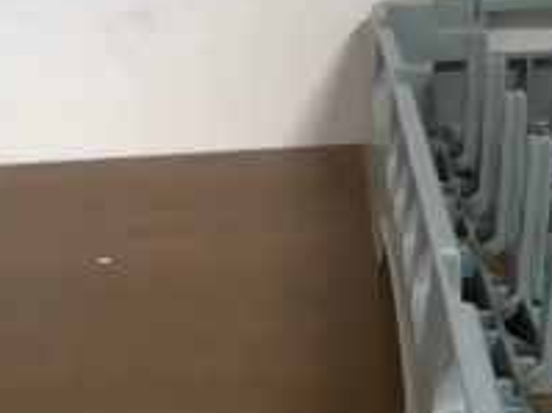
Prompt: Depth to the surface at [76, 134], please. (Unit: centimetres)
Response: roughly 64.1 cm

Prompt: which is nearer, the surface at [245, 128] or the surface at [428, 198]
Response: the surface at [428, 198]

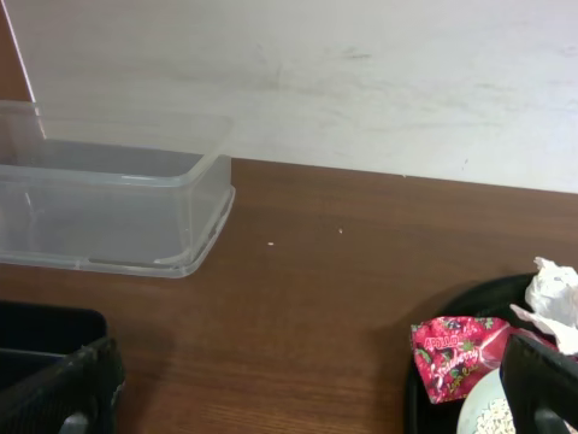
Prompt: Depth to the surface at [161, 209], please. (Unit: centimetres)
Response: roughly 35.2 cm

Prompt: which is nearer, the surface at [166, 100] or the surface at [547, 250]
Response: the surface at [547, 250]

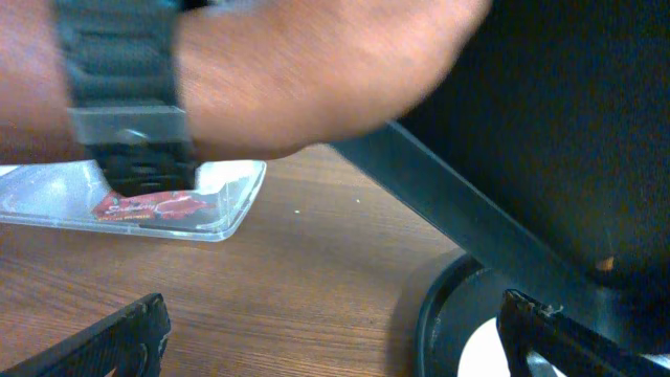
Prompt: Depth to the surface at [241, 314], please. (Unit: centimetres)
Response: roughly 30.2 cm

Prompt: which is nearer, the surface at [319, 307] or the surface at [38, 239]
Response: the surface at [319, 307]

